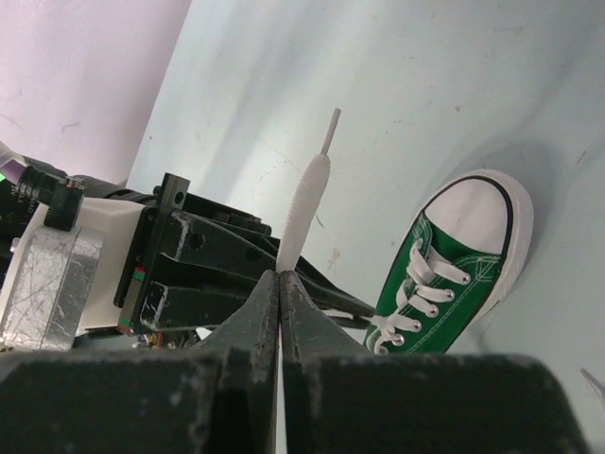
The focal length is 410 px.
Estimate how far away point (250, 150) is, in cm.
55.7
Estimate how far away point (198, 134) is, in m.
0.650
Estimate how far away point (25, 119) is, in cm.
70.0
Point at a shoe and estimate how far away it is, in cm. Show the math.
Position in the image: (457, 267)
Edges: (401, 244), (505, 295)
Size in the image = √((505 - 401)² + (295 - 244)²) = 116 px
True size ≈ 8.9 cm
Distance from the camera = focal length · true size / size in the image = 410 · 8.9 / 116 = 31.5 cm
